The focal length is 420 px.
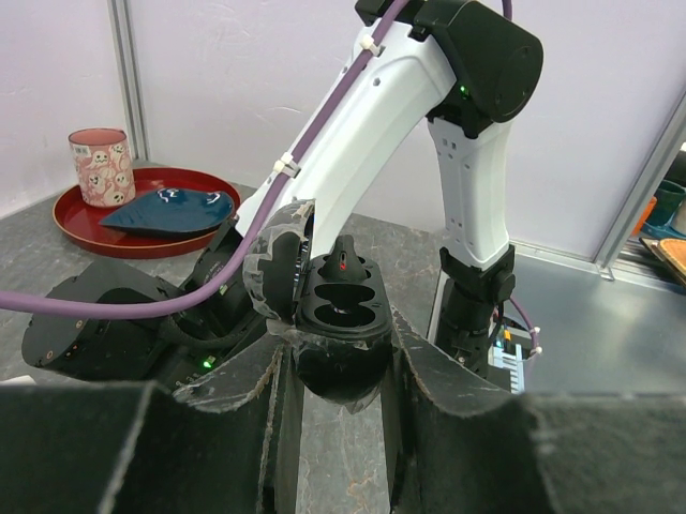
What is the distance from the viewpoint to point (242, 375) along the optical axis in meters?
0.085

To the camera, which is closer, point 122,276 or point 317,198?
point 122,276

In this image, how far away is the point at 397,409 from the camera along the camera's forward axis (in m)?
0.086

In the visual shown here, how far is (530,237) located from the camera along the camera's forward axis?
2.686 ft

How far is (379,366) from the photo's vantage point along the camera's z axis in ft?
0.341

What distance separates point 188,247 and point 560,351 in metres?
0.574

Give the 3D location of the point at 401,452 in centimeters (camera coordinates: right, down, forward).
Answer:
(1.0, 3.7, 7.9)

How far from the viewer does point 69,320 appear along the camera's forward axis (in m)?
0.227

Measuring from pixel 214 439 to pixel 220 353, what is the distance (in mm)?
243

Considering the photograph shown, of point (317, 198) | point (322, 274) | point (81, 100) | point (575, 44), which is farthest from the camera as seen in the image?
point (81, 100)

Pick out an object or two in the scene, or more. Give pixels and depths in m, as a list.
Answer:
- open case (343, 302): 0.127 m

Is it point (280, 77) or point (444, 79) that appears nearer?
point (444, 79)

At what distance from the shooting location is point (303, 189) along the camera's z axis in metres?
0.274

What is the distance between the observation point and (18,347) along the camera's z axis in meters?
0.473

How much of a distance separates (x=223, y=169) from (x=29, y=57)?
377 millimetres

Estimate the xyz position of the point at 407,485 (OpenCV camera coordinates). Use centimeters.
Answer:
(1.1, 4.1, 7.6)

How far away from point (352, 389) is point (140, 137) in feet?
3.359

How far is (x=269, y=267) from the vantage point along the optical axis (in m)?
0.112
